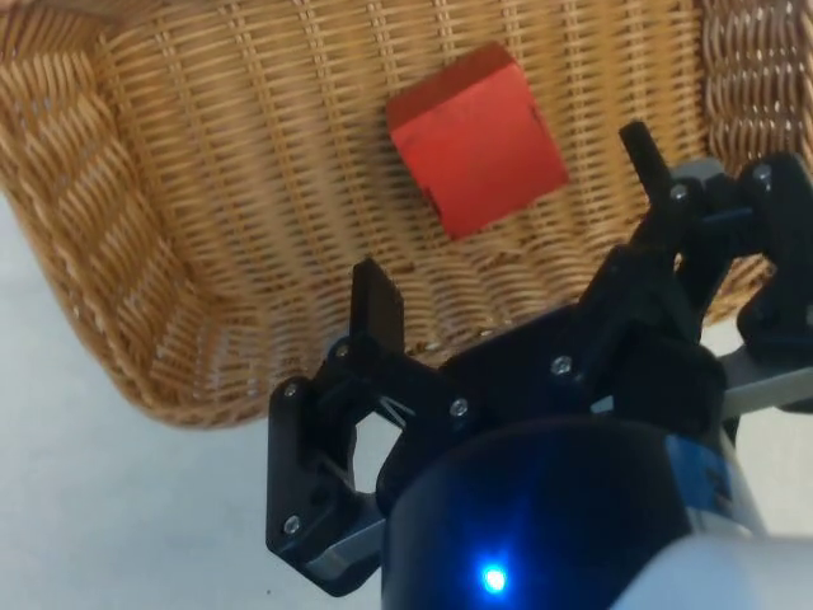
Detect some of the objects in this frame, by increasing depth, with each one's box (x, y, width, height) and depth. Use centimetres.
1. red box: [386, 43, 182, 196], 27.9 cm
2. brown wicker basket: [702, 0, 111, 170], 30.0 cm
3. brown wicker basket: [0, 0, 708, 427], 33.2 cm

